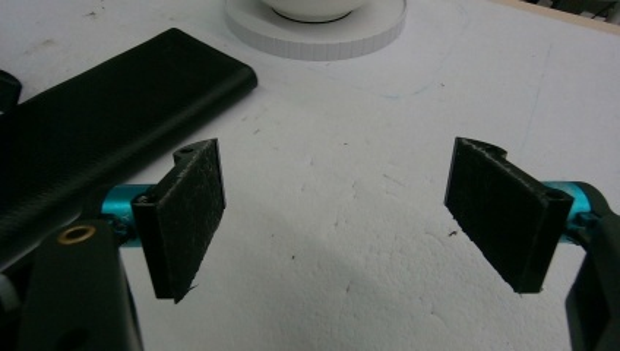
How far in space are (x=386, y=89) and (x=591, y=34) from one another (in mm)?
213

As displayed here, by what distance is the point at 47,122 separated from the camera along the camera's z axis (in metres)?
0.19

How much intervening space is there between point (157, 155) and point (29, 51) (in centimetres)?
17.3

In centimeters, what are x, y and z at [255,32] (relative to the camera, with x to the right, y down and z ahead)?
(-4.3, -11.3, 25.2)

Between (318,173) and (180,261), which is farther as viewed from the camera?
(318,173)

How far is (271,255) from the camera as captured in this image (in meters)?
0.15

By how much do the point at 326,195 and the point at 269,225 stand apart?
35 millimetres

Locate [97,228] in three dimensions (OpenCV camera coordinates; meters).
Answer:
(-0.046, 0.012, 0.068)

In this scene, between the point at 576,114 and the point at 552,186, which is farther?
the point at 576,114

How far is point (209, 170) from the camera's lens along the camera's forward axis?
0.10 metres

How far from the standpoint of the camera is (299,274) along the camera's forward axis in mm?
147

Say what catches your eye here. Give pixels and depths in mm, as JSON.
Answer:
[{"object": "case", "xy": [88, 125], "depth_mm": 186}]

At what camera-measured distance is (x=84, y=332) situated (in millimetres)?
47

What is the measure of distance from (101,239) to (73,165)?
0.13m

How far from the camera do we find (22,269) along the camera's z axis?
2.53 inches

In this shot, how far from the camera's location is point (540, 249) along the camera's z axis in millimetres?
74

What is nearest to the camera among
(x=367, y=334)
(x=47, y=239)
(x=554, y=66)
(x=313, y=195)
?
(x=47, y=239)

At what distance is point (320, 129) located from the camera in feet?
0.67
